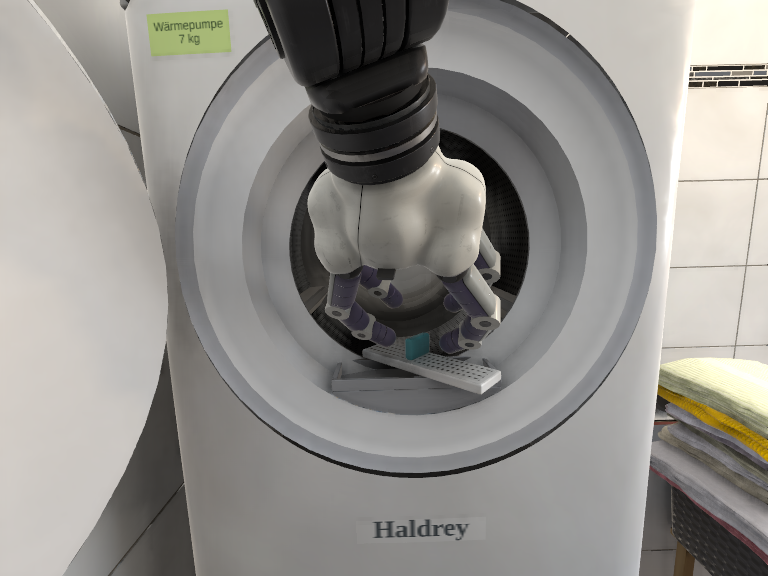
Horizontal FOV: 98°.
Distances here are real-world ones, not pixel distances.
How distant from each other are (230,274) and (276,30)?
0.27m

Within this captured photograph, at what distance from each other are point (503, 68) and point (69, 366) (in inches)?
17.08

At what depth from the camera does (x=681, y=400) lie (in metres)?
0.85

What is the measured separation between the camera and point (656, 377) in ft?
1.25

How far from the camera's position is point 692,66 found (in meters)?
1.10

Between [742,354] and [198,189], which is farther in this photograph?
[742,354]

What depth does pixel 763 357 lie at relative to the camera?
4.114 ft

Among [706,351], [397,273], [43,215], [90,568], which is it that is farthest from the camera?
[706,351]

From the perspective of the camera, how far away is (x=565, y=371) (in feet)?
1.27

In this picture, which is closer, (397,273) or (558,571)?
(558,571)

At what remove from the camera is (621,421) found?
0.38 metres

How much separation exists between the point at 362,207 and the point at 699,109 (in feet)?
4.91

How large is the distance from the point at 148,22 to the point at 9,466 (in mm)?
370

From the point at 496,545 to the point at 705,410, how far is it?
73.2 centimetres

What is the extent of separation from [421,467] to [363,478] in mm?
68

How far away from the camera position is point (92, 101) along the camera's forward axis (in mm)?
215

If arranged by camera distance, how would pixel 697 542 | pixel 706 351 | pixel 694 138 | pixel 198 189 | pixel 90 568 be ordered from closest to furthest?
pixel 198 189 → pixel 90 568 → pixel 697 542 → pixel 694 138 → pixel 706 351

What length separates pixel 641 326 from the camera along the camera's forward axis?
0.36m

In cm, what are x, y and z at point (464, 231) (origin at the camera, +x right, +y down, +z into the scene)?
(6.0, -4.2, 25.1)

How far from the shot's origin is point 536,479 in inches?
15.01

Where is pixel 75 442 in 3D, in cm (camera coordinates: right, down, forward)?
(-18.9, 9.5, 20.4)

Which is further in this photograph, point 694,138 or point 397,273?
point 694,138

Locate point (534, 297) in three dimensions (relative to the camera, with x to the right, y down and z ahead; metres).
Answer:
(0.196, 0.012, 0.436)
